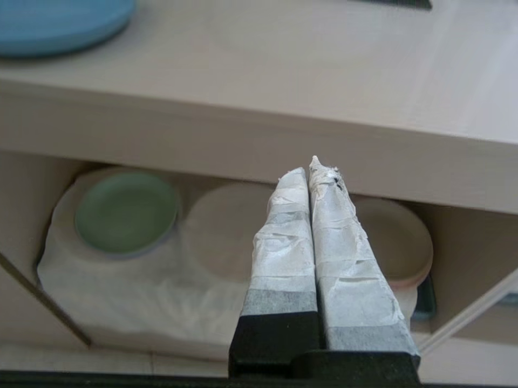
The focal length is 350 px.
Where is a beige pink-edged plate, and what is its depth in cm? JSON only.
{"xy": [402, 242], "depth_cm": 73.0}
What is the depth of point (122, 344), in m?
0.93
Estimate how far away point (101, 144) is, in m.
0.36
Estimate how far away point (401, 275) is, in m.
0.67
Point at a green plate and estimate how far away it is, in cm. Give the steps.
Pixel: (124, 213)
Edges: (81, 197), (172, 227)
Size in the image = sqrt((172 - 81)^2 + (227 - 197)^2) = 96 px
Real size: about 20.1 cm
Distance from the camera = focal length * real size / size in the image = 350 * 20.1 / 96 = 73.3 cm
